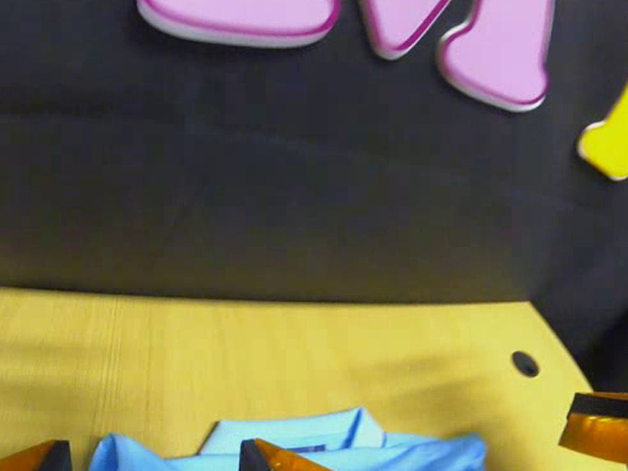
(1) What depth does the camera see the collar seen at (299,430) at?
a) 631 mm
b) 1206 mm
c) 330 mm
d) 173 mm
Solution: c) 330 mm
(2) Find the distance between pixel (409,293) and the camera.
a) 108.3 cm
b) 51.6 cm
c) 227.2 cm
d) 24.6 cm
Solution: b) 51.6 cm
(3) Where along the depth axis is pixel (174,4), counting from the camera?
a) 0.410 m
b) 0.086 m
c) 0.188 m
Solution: c) 0.188 m
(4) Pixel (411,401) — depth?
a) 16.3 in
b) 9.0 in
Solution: a) 16.3 in
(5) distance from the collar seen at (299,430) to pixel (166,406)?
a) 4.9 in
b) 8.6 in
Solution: a) 4.9 in
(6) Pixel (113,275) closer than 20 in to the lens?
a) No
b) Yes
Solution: b) Yes
